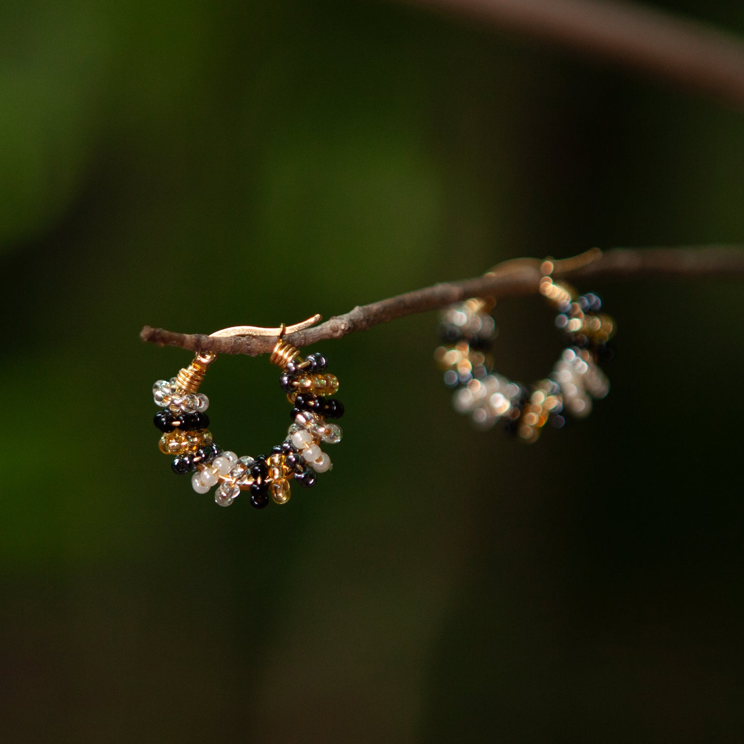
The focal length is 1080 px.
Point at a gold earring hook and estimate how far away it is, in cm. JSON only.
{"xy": [267, 331], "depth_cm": 11.7}
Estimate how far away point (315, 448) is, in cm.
12.2
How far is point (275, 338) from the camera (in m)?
0.117
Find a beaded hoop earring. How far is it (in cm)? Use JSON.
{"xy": [247, 469], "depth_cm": 12.4}
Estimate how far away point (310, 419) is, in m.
0.122
